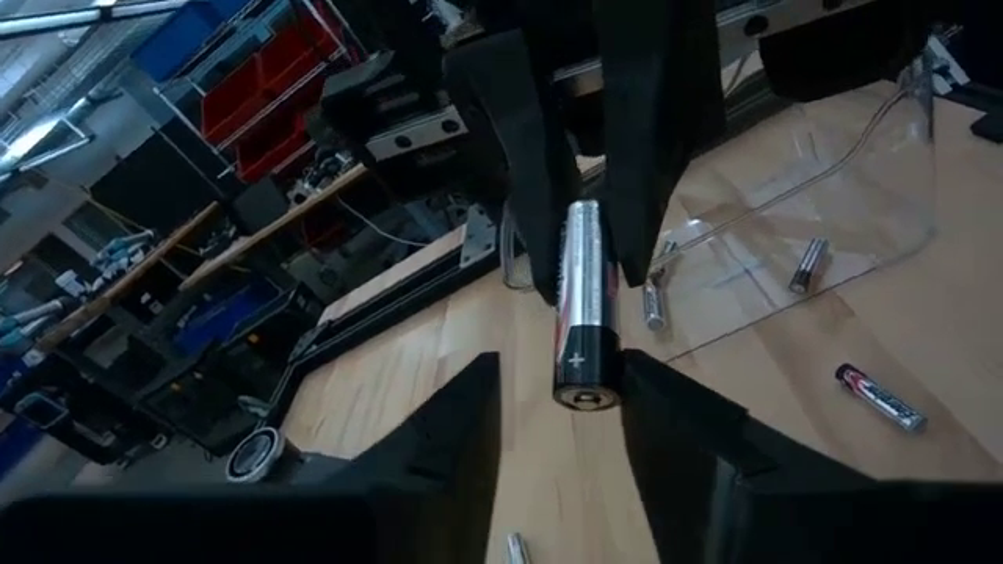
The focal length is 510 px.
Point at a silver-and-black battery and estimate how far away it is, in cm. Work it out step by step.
Position in the image: (586, 339)
Opposite edges: (558, 304), (612, 306)
Size in the image = √((612 − 558)² + (306 − 304)²) = 54 px
Real size ≈ 1.1 cm
Distance = focal length × real size / size in the image = 510 × 1.1 / 54 = 10.4 cm
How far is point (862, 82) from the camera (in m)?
0.155
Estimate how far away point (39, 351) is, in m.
3.009
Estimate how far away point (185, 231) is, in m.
3.333
